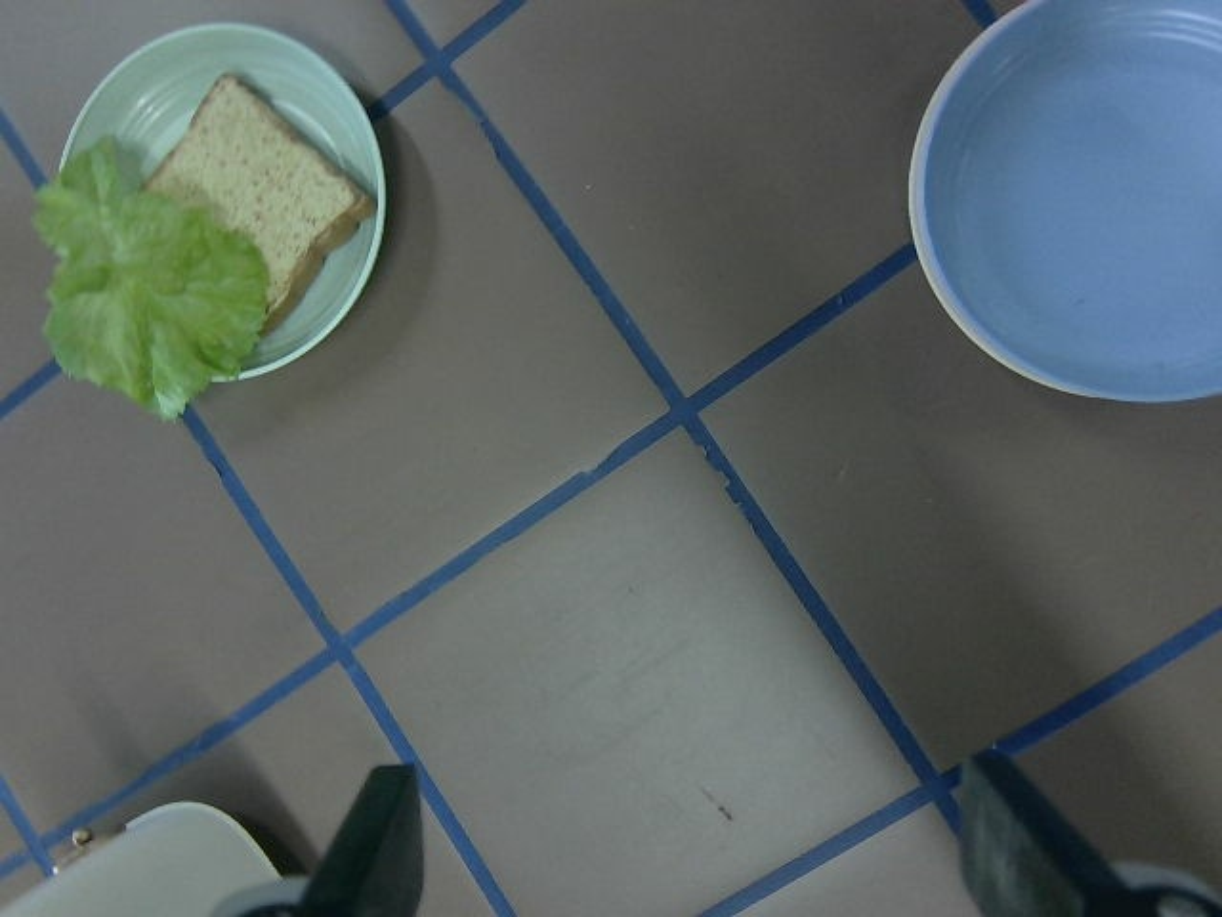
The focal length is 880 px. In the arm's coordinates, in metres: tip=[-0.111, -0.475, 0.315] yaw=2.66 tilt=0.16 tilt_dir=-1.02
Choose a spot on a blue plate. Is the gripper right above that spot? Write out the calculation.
Blue plate: at (1066, 176)
Where the gripper would land: (721, 553)
Offset right in the image ≈ 0.173 m
Offset up in the image ≈ 0.193 m
Image right, in the arm's axes = (cos(yaw), sin(yaw)) = (cos(2.66), sin(2.66)) = (-0.886, 0.463)
Image up, in the arm's axes = (-sin(yaw), cos(yaw)) = (-0.463, -0.886)
Move = offset right × image right + offset up × image up = 0.173 × (-0.886, 0.463) + 0.193 × (-0.463, -0.886) = (-0.243, -0.091) m
New position = tip + move = (-0.111, -0.475) + (-0.243, -0.091) = (-0.354, -0.566) m
Distance to move = √((-0.243)² + (-0.091)²) = 0.259 m
Lined up (within 0.02 m)? 0.259 ≥ 0.02, so no
